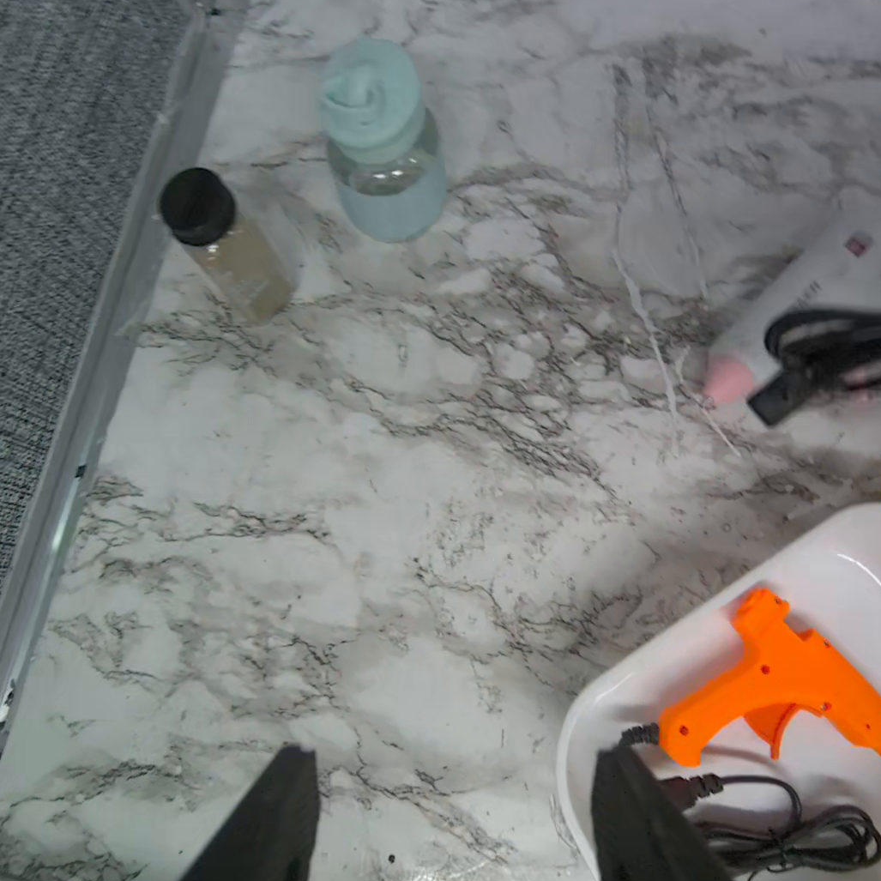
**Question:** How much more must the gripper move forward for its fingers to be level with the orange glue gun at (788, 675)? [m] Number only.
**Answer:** 0.166

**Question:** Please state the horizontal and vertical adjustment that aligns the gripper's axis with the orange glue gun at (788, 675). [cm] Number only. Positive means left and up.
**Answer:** -18.9, -15.9

